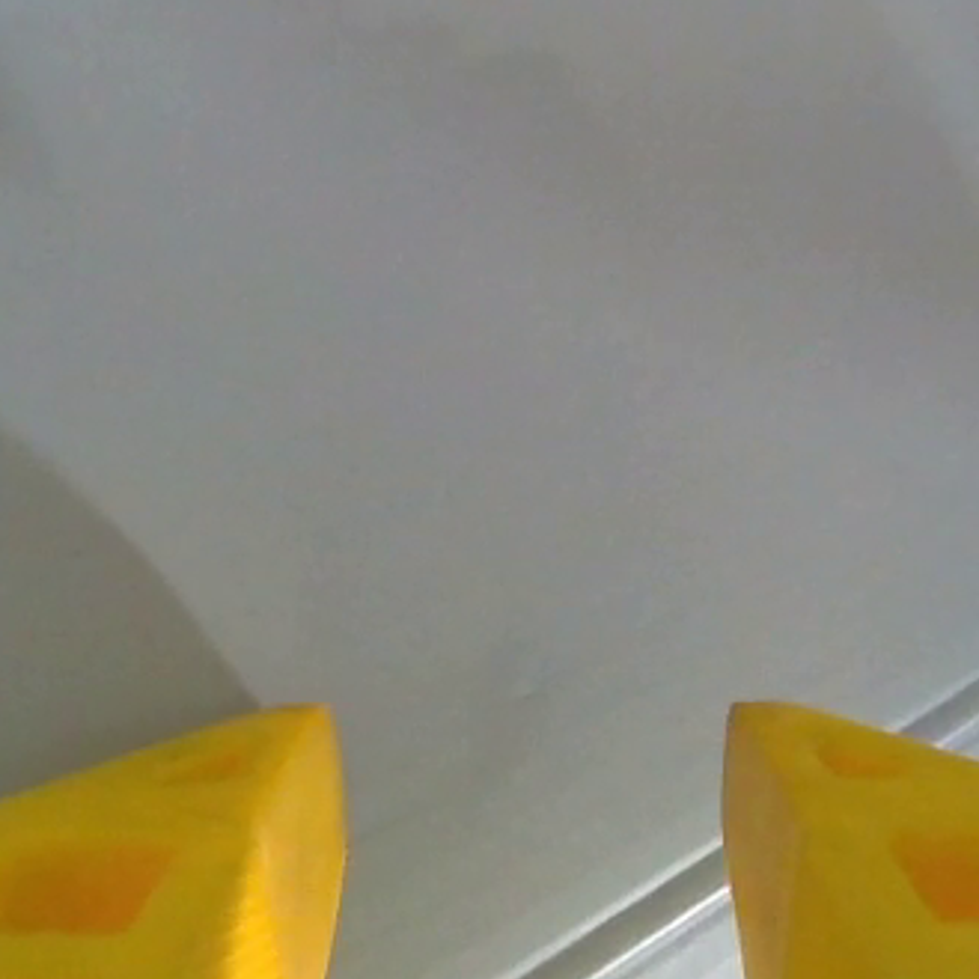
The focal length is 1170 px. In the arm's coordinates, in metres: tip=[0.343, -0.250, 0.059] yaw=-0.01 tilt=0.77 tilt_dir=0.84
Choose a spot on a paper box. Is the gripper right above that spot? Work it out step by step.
Paper box: at (474, 144)
Going straight down, the gripper lands at: (348, 692)
Offset right in the picture ≈ 0.015 m
Offset up in the picture ≈ 0.060 m
Picture right, in the arm's axes = (cos(yaw), sin(yaw)) = (cos(-0.01), sin(-0.01)) = (1.000, -0.010)
Picture up, in the arm's axes = (-sin(yaw), cos(yaw)) = (0.010, 1.000)
Move = offset right * picture right + offset up * picture up = 0.015 * (1.000, -0.010) + 0.060 * (0.010, 1.000) = (0.016, 0.060) m
New position = tip + move = (0.343, -0.250) + (0.016, 0.060) = (0.359, -0.190) m
Length of the move = sqrt(0.016^2 + 0.060^2) = 0.062 m
Lined up (within 0.02 m)? 0.062 >= 0.02, so no
